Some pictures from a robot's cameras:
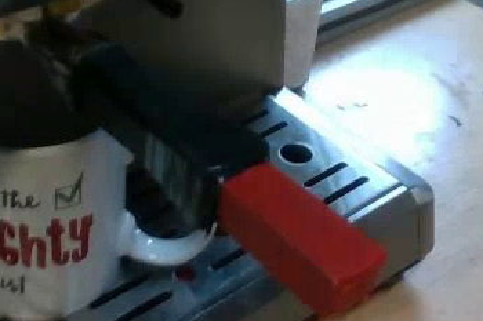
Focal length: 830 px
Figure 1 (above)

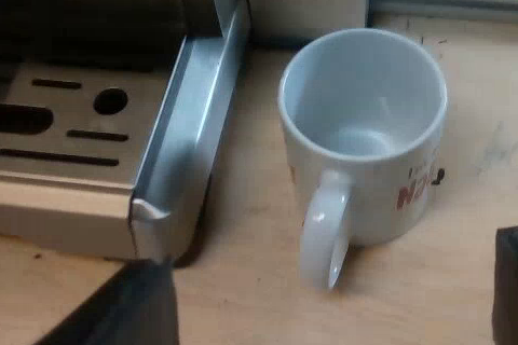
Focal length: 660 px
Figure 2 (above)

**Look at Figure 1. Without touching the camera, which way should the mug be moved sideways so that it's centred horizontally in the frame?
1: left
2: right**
2

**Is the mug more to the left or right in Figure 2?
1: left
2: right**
2

